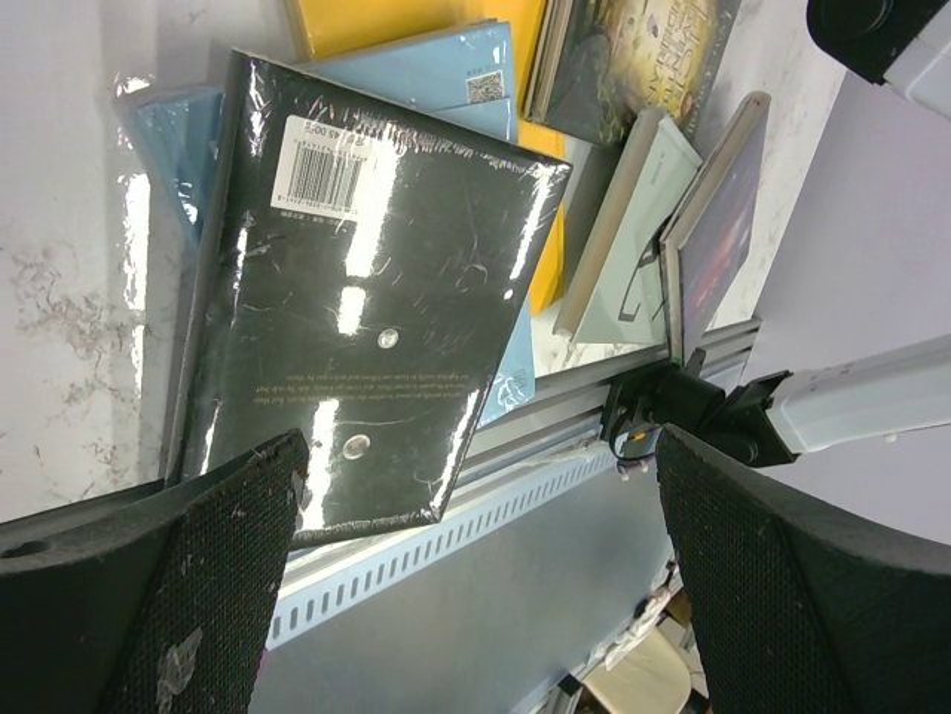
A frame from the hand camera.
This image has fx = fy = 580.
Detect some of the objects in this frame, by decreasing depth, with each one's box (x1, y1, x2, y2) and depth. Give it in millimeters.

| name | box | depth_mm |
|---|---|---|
| dark illustrated book | [660, 92, 771, 364] | 457 |
| pale green book | [554, 109, 701, 345] | 406 |
| dark illustrated book | [526, 0, 740, 144] | 310 |
| blue book | [305, 21, 516, 112] | 240 |
| black book | [178, 51, 571, 543] | 235 |
| blue book | [131, 52, 535, 427] | 191 |

